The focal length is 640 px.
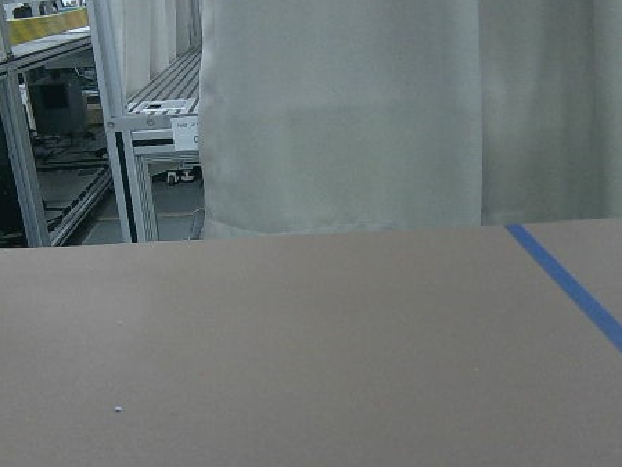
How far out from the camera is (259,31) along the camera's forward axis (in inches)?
35.21

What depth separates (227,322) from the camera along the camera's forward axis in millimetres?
311

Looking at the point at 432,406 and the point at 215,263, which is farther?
the point at 215,263

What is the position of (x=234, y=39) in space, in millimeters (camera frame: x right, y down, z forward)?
(-107, -272, 893)

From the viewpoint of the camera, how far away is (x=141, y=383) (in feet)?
0.872

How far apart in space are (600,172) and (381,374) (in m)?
0.777

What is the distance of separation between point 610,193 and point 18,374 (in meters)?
0.861

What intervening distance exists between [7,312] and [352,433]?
0.199 metres

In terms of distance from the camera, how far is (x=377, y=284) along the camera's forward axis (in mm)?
342

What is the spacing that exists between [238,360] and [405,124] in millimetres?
715

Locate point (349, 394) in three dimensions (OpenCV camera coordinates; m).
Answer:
(0.015, 0.063, 0.255)

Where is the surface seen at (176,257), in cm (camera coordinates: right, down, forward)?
(-8.2, 1.4, 38.6)

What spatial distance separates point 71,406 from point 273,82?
73.0 centimetres

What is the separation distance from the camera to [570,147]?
3.173 feet

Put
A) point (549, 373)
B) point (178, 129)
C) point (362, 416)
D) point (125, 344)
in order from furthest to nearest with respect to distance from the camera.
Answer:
point (178, 129), point (125, 344), point (549, 373), point (362, 416)

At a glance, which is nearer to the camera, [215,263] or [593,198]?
[215,263]

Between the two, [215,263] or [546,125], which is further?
[546,125]

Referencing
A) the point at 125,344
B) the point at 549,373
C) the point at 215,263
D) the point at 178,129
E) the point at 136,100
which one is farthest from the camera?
the point at 136,100

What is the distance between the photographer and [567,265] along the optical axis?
35.2 centimetres

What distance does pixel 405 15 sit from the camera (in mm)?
884

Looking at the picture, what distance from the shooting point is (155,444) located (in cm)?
23.1

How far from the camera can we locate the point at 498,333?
0.961 ft

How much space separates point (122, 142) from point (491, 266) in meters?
0.737
